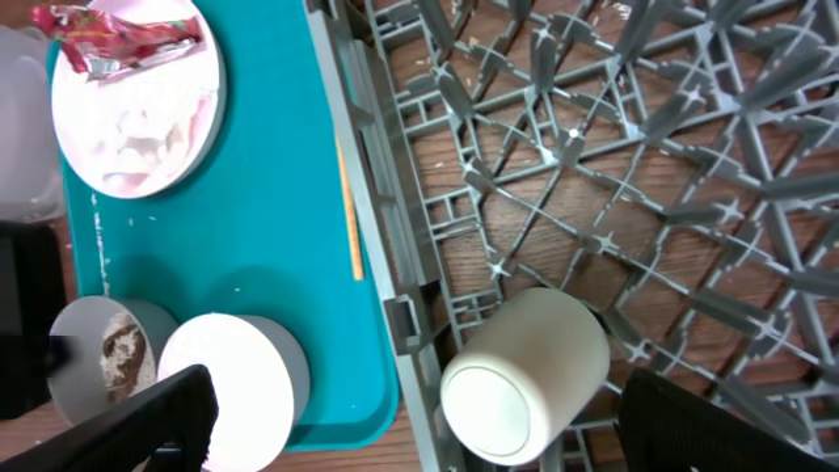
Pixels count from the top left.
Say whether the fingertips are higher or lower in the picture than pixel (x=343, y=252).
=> lower
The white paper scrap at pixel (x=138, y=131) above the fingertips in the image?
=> yes
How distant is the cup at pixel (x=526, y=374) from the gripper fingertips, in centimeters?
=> 10.7 cm
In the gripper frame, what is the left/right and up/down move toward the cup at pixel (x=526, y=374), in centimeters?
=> right by 4.8 cm, then down by 6.2 cm
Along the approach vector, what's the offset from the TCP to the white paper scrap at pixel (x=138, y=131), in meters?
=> 0.309 m
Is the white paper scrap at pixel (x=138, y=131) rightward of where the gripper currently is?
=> no
